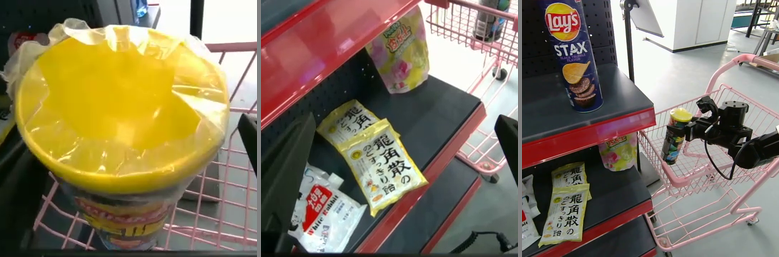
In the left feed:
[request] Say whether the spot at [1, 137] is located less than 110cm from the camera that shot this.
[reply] Yes
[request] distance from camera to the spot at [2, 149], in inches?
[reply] That's 18.1in.
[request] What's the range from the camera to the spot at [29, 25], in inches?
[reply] 13.6in or so.
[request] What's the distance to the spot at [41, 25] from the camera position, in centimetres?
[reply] It's 33.9cm away.
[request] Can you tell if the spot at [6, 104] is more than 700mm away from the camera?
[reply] No
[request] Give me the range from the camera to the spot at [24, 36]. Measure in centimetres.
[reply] 34.6cm, roughly.
